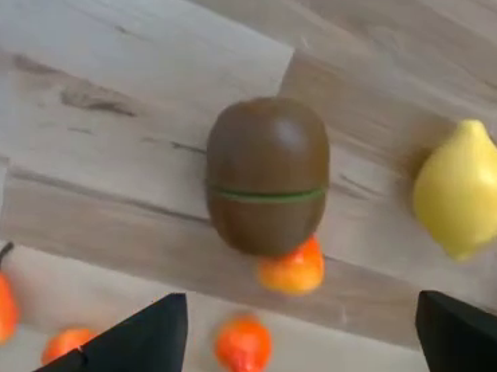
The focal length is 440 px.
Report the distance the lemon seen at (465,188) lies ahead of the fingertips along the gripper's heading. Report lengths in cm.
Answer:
Roughly 8.8 cm ahead of the tips.
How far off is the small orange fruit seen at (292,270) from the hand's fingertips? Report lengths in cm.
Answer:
Approximately 9.5 cm.
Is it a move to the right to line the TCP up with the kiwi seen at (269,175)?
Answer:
No
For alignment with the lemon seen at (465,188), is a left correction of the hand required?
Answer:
No
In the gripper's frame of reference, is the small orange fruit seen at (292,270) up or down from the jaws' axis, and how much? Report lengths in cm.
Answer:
It's 3.3 cm down.
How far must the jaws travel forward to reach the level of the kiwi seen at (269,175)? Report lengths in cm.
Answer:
7.0 cm along the approach axis.
